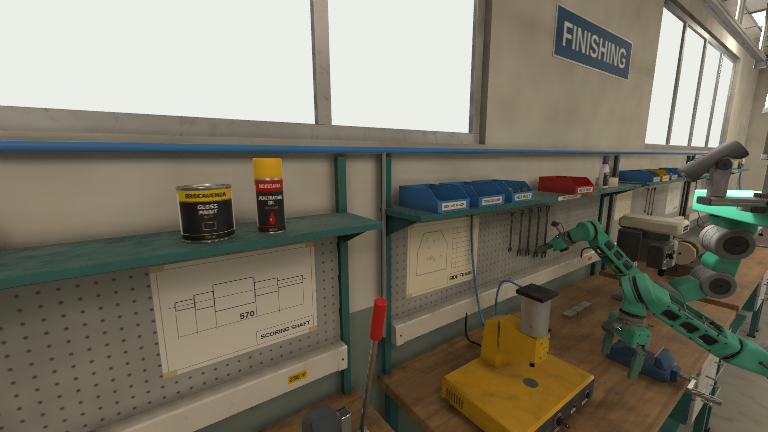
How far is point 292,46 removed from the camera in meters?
0.96

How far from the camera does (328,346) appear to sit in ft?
3.57

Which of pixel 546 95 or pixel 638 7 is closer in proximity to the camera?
pixel 546 95

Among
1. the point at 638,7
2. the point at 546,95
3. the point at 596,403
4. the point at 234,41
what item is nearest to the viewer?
the point at 234,41

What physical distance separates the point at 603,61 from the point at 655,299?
1705 mm

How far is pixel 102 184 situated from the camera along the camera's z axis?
28.07 inches

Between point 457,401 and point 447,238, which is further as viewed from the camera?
point 447,238

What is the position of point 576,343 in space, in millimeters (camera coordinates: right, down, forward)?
(875, 580, 1467)

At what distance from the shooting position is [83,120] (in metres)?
0.70

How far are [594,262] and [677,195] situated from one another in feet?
6.09

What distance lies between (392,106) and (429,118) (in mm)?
190

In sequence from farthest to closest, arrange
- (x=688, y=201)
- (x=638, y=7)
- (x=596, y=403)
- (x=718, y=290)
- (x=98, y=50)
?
(x=688, y=201) > (x=638, y=7) > (x=718, y=290) > (x=596, y=403) > (x=98, y=50)

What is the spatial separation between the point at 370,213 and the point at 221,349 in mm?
605

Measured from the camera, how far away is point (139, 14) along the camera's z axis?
75.0cm

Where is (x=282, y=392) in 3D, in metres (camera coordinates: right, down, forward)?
(-0.307, 0.533, 0.975)

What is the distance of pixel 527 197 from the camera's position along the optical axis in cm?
130.7

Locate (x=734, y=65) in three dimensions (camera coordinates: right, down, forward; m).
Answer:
(4.459, -1.914, 4.105)

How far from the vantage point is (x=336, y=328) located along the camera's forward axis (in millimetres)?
1106

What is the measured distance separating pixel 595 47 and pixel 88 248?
2.44 metres

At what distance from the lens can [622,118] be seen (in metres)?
2.26

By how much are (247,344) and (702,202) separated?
1457mm

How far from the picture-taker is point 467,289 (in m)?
1.50
